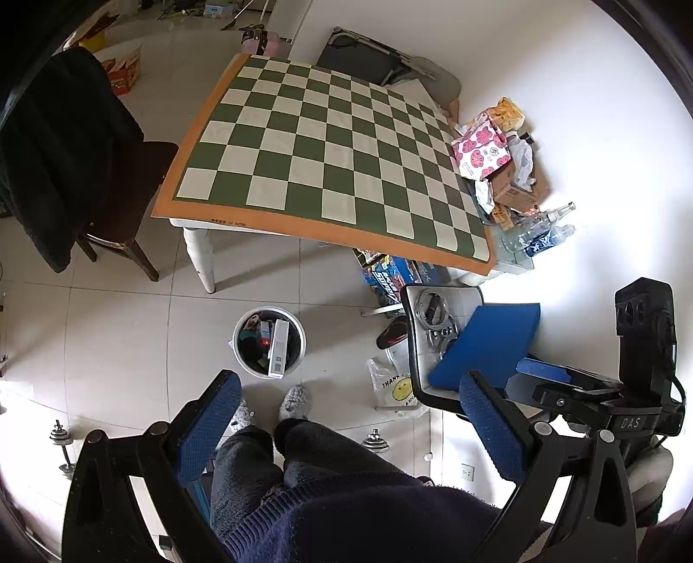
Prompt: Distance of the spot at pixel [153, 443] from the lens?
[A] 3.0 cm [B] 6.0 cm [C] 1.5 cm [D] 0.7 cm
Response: [B] 6.0 cm

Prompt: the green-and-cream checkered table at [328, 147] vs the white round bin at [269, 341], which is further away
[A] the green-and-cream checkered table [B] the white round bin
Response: [B] the white round bin

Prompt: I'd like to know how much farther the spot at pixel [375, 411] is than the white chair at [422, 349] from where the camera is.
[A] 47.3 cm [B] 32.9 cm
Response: [B] 32.9 cm

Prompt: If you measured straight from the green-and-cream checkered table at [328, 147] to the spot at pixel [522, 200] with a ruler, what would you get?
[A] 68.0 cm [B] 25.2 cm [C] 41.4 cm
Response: [A] 68.0 cm

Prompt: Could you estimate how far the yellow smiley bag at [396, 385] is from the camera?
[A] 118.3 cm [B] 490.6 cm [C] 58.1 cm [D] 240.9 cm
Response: [A] 118.3 cm

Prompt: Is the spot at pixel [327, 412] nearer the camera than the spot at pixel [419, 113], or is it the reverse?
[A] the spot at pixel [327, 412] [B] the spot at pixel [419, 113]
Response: [B] the spot at pixel [419, 113]

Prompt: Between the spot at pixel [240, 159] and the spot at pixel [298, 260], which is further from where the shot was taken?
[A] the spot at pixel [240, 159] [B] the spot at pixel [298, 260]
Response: [B] the spot at pixel [298, 260]

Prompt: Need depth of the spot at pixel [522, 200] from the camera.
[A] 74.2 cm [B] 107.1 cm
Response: [A] 74.2 cm

